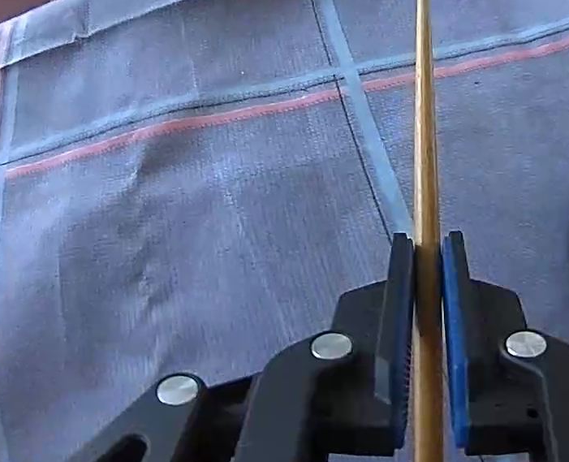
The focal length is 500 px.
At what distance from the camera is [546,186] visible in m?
0.16

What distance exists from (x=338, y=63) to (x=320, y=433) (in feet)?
0.51

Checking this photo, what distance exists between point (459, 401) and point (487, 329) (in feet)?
0.06

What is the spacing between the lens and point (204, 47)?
0.20m

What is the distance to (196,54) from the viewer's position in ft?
0.67

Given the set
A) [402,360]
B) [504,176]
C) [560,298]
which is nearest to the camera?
[402,360]

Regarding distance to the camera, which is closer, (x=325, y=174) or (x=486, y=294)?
(x=486, y=294)

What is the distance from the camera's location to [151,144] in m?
0.19

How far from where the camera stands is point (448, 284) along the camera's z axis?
0.323 ft

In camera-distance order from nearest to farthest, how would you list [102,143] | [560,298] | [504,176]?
[560,298] → [504,176] → [102,143]

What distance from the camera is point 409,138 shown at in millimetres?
176

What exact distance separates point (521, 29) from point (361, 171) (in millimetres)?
102

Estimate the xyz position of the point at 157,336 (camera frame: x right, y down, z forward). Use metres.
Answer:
(-0.042, 0.035, 0.158)

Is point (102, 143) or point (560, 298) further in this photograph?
point (102, 143)

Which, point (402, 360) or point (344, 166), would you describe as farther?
point (344, 166)

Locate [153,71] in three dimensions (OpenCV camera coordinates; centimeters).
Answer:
(-5.9, -6.4, 20.2)

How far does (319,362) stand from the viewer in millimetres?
83

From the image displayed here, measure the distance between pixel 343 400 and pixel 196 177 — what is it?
11.8cm

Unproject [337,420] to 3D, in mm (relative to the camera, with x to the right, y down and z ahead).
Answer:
(7, 31, 77)

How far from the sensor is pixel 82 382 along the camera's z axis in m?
0.15

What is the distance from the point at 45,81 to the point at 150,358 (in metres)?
0.14

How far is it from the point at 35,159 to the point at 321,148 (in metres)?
0.12

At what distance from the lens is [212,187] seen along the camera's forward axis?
17.8cm
